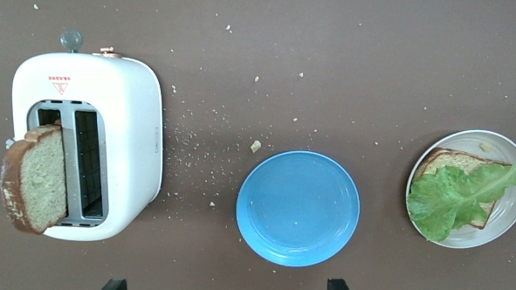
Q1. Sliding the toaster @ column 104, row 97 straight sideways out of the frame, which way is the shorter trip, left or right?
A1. Left

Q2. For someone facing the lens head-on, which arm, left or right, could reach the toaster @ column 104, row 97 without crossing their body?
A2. Right

